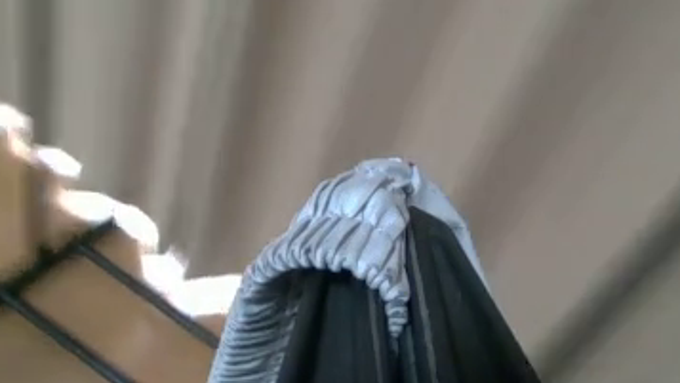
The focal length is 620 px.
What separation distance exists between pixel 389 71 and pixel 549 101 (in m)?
0.173

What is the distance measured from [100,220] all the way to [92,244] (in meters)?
0.047

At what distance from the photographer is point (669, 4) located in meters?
0.582

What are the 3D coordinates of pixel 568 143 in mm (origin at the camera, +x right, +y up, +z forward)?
(249, 51, 687)

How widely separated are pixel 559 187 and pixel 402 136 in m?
0.191

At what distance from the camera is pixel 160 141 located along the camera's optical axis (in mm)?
936

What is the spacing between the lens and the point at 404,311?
10.4 cm

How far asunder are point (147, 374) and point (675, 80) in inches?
29.97

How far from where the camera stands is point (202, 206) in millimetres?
940

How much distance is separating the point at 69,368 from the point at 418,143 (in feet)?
1.891

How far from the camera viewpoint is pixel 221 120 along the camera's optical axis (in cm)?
83.2

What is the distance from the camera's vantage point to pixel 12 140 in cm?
107.8

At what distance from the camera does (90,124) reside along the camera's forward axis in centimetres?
94.5

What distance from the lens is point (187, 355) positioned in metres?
0.929

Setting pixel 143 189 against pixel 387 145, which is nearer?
pixel 387 145

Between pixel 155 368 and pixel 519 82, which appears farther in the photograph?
pixel 155 368

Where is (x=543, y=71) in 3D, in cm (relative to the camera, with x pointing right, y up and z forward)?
(21.1, 12.3, 65.9)

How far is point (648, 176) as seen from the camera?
660 millimetres

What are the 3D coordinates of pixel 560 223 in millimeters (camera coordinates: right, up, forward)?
(262, -39, 740)

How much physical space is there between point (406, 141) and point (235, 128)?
0.234 metres

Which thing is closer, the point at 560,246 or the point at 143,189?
the point at 560,246
